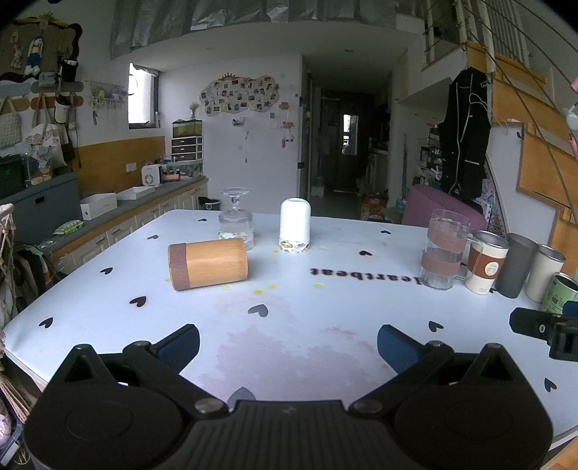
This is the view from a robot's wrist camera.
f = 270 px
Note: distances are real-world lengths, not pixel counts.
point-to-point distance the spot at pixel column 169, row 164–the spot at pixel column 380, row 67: 259.1 cm.
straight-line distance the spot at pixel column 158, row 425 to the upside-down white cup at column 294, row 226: 46.9 cm.
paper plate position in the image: Paper plate not found.
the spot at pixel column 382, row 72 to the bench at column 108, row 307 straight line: 346.1 cm.
